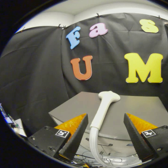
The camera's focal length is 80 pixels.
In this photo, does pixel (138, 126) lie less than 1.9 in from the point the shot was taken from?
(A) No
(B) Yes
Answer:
(A)
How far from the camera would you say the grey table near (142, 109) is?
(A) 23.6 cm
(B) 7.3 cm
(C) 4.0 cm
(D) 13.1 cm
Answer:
(A)
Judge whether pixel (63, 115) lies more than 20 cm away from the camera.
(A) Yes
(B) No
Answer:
(A)
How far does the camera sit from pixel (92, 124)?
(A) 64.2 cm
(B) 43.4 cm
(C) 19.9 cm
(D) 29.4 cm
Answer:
(C)
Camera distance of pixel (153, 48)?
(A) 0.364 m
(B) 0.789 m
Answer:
(A)
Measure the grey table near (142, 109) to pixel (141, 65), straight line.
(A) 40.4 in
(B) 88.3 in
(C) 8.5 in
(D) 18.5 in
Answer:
(D)
